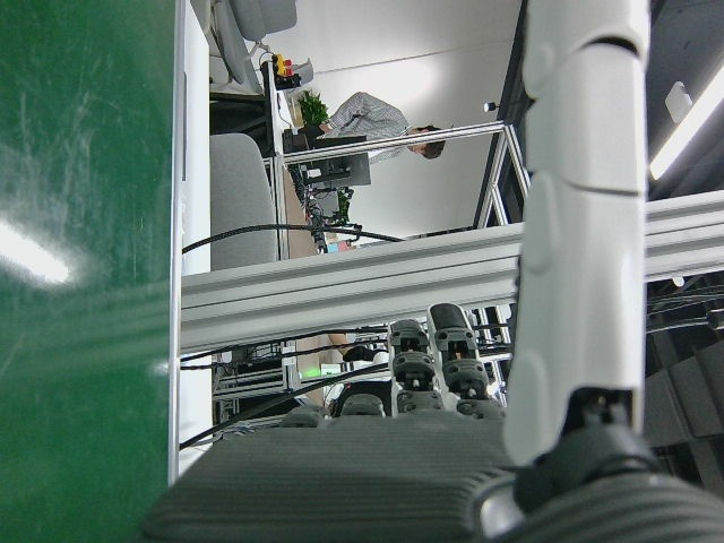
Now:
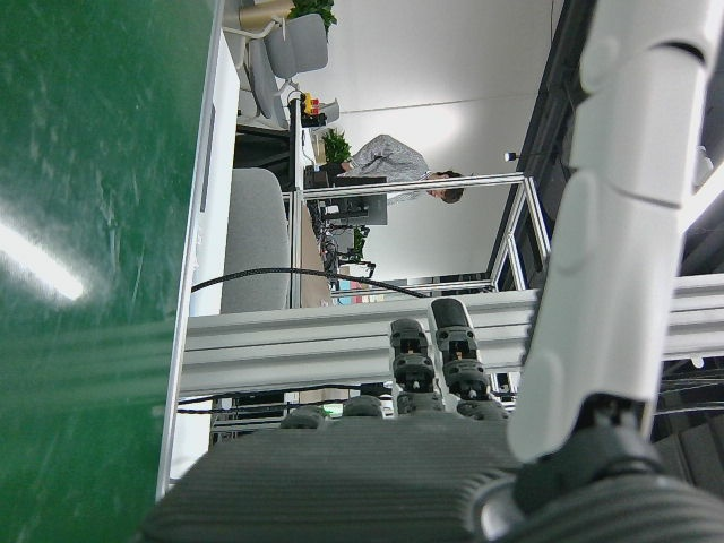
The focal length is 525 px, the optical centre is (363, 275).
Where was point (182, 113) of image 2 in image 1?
[155, 66]
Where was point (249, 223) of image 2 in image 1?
[231, 190]
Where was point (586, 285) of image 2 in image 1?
moved
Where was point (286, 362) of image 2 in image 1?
[282, 312]
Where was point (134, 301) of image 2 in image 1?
[128, 250]
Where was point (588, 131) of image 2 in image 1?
moved
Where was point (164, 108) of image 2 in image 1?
[137, 60]
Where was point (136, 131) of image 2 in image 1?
[111, 83]
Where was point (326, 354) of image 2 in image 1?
[320, 301]
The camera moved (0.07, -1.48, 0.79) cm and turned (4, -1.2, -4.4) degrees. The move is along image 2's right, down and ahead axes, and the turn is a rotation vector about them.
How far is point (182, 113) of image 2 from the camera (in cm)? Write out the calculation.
In image 1: (155, 66)
Lens distortion: small
Without the rotation = (155, 66) rotated by (-4, 1.2, 4.4) degrees = (187, 94)
Shift in y = 94 - 113 = -19 px
Pixels from centre = 94 - 275 = -181 px
Depth = (focal length * move down - pixels from centre * move ahead) / shift = (525 * (-1.48) - (-181) * 0.79) / (-19) = (-777 - (-142.99)) / (-19) = -634.01 / (-19) = 33.4 cm
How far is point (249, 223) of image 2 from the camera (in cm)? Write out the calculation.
In image 1: (231, 190)
Lens distortion: small
Without the rotation = (231, 190) rotated by (-4, 1.2, 4.4) degrees = (249, 218)
Shift in y = 218 - 223 = -5 px, too small to triangulate
Depth ≈ 144.7 cm
